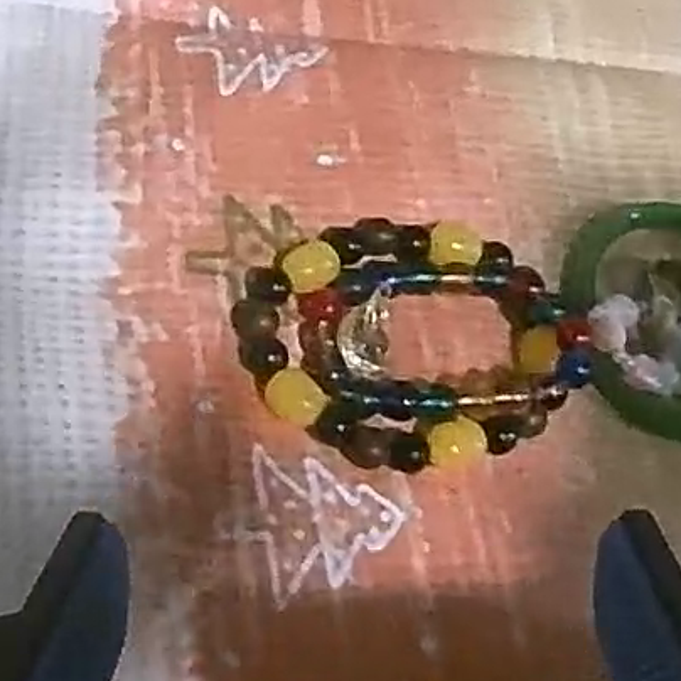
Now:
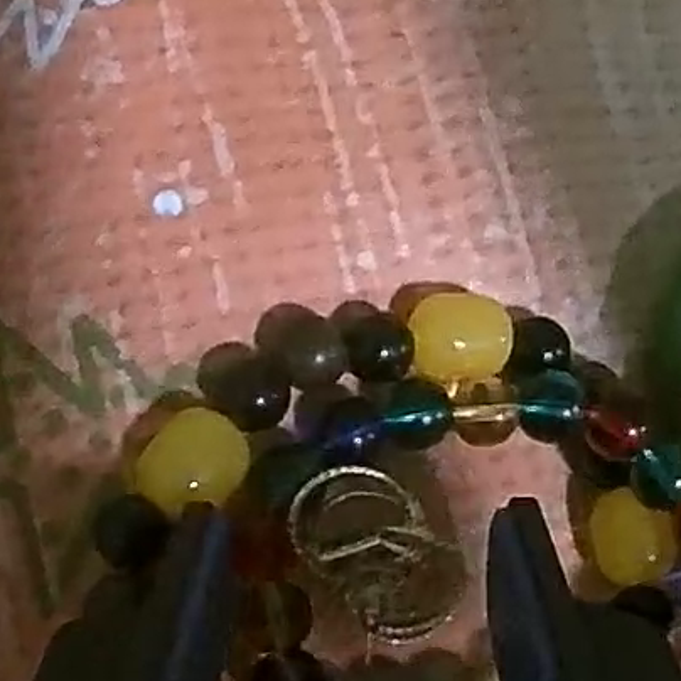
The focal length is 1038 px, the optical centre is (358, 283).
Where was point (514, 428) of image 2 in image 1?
[471, 287]
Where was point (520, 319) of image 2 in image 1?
[488, 242]
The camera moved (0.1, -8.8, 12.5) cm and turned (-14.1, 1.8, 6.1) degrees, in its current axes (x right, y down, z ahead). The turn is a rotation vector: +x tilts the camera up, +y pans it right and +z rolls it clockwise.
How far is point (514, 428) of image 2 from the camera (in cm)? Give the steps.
Same point in image 1: (471, 287)
Lens distortion: small
Without the rotation = (471, 287) rotated by (14.1, -1.8, -6.1) degrees = (427, 17)
Shift in y = 17 - 428 = -411 px
Pixels from centre = 17 - 283 = -266 px
Depth = (focal length · move down - pixels from centre · move ahead) / shift = (1038 · (-8.8) - (-266) · 12.5) / (-411) = (-9134.4 - (-3325)) / (-411) = -5809.4 / (-411) = 14.1 cm
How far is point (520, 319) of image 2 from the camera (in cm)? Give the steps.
Same point in image 1: (488, 242)
Lens distortion: small
Without the rotation = (488, 242) rotated by (14.1, -1.8, -6.1) degrees = (440, -33)
Shift in y = -33 - 319 = -352 px
Pixels from centre = -33 - 283 = -316 px
Depth = (focal length · move down - pixels from centre · move ahead) / shift = (1038 · (-8.8) - (-316) · 12.5) / (-352) = (-9134.4 - (-3950)) / (-352) = -5184.4 / (-352) = 14.7 cm
